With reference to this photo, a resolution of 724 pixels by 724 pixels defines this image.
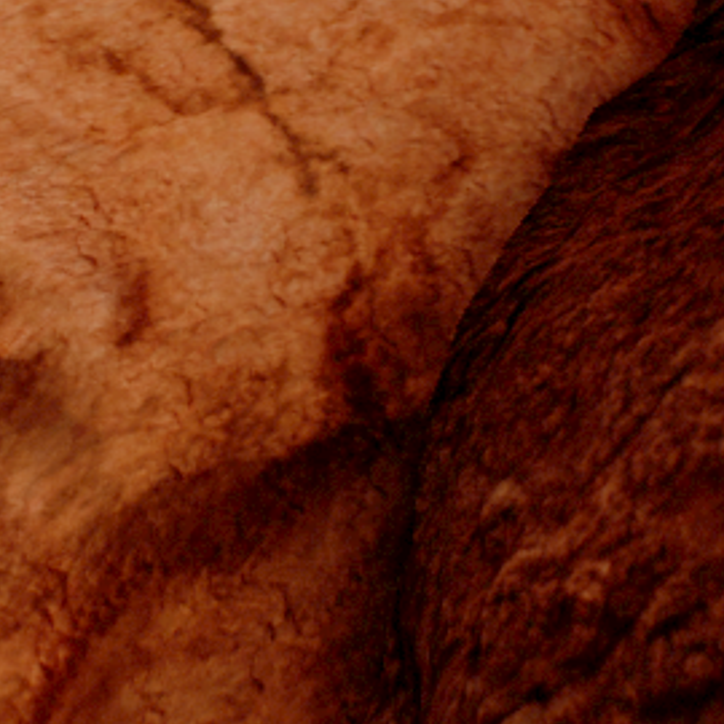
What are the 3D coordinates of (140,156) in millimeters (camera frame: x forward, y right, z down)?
(3938, -1066, -988)

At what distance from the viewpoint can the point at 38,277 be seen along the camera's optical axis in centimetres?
372

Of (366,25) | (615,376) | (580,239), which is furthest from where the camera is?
(366,25)

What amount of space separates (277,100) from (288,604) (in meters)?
2.41

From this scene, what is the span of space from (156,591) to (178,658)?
0.35m

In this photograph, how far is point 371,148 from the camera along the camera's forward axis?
4338mm

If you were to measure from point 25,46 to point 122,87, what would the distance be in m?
0.53

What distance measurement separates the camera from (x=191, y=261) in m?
3.99

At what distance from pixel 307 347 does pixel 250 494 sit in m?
0.73

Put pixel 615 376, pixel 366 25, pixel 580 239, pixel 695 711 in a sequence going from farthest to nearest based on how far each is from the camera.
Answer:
pixel 366 25
pixel 580 239
pixel 615 376
pixel 695 711

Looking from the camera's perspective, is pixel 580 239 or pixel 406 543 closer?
pixel 580 239

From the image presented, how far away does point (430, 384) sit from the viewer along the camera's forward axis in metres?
4.43

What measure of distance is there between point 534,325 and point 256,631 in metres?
1.86

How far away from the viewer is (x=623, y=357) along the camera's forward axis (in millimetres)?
3073

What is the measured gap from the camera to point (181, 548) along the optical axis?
4.00 metres

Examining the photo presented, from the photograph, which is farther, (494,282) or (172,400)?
(494,282)

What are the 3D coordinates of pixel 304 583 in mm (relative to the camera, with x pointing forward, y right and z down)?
(4166, -301, 982)

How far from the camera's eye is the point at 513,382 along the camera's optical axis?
364cm

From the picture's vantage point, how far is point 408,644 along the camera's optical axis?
13.7 ft

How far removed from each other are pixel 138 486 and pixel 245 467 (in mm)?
499

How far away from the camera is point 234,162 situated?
13.5 ft

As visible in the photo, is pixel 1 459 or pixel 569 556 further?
pixel 1 459

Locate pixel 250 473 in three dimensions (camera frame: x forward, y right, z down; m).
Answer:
(4.07, -0.54, 0.49)
